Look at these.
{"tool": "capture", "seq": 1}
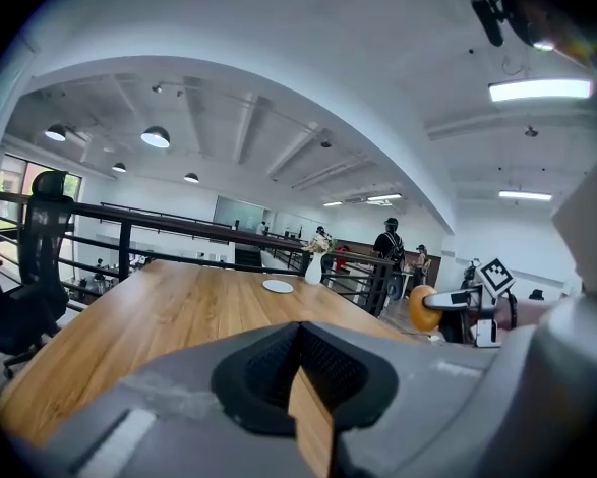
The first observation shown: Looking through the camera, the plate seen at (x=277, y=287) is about 75 cm away.
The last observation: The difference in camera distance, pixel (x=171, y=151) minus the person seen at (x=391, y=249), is 236 cm.
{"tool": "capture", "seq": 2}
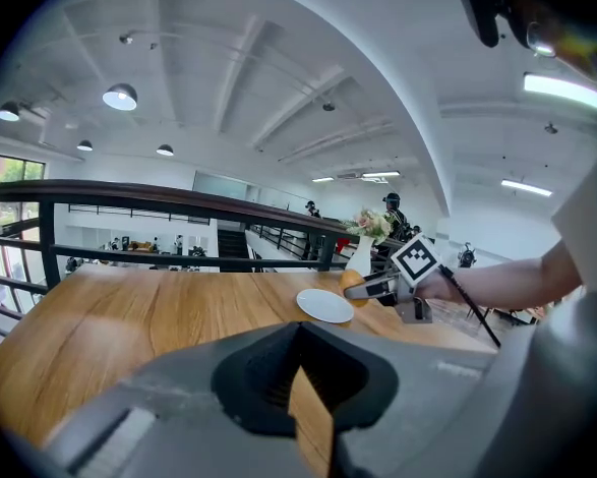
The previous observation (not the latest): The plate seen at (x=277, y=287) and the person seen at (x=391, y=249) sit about 217 cm from each other.
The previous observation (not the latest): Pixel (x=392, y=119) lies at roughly 169 cm from the camera.
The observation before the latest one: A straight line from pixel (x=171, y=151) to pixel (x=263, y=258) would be 585 cm long.
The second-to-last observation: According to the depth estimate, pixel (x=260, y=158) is 522 cm from the camera.
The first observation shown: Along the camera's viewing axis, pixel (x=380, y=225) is 527 cm out.
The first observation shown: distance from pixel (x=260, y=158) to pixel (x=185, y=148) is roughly 301 cm
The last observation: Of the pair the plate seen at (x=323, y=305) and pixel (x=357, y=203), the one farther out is pixel (x=357, y=203).
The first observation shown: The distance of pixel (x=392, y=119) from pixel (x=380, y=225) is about 413 cm.
